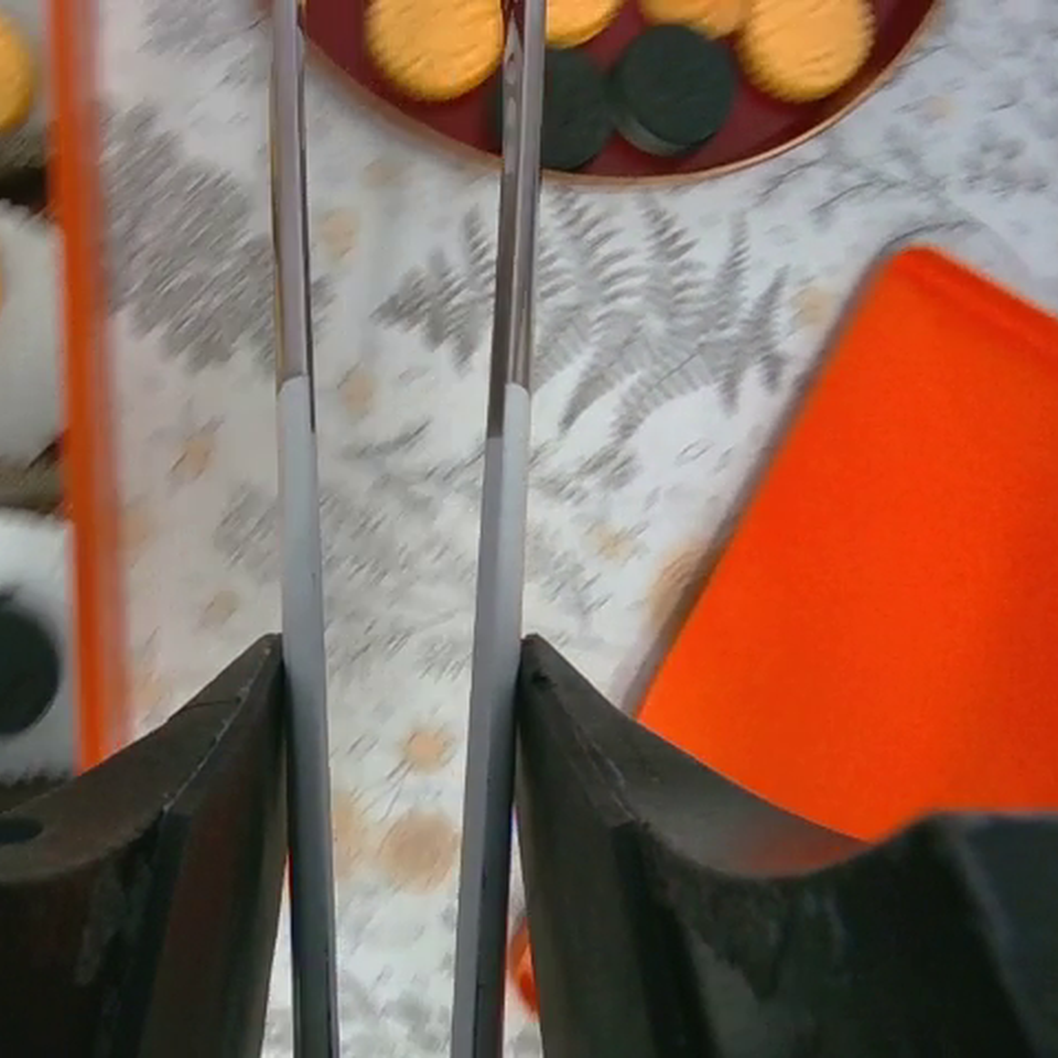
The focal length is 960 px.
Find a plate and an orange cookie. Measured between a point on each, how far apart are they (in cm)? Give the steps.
Plate: at (772, 122), depth ~ 35.8 cm
Orange cookie: at (810, 54), depth ~ 35.1 cm
Difference across the image ~ 2.5 cm
Depth difference = 35.8 - 35.1 = 0.7 cm
Distance = sqrt(difference across the image**2 + depth difference**2) = sqrt(2.5**2 + 0.7**2) = 2.6 cm
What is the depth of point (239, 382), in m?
0.344
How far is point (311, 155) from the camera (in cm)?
34.8
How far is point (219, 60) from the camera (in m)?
0.344
